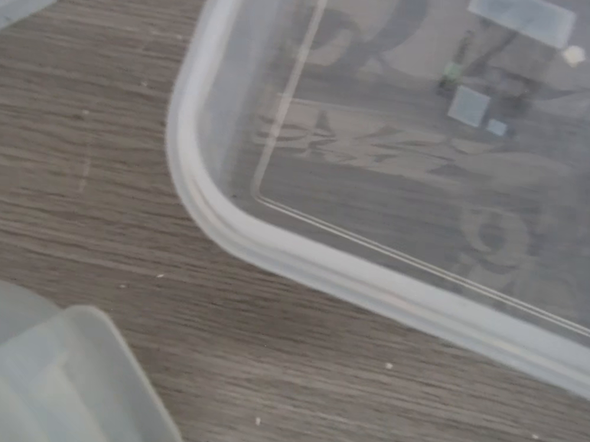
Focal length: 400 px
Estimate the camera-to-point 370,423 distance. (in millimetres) ~144 millimetres
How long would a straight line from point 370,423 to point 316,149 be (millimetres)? ~92 millimetres
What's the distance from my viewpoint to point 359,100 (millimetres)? ~153 millimetres
